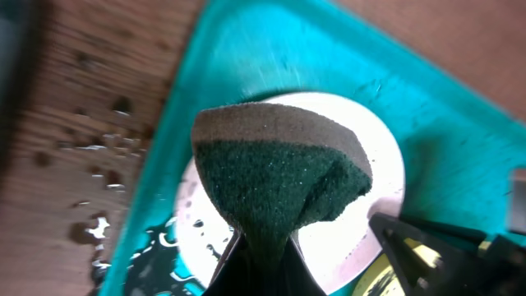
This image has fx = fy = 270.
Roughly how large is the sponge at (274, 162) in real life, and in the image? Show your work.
True size ≈ 4.5 cm
Edges: (215, 206), (331, 121)
Size in pixels = √((331 − 215)² + (206 − 121)²) = 144 px
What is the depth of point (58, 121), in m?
0.173
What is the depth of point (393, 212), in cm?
25.1
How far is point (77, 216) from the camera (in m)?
0.194
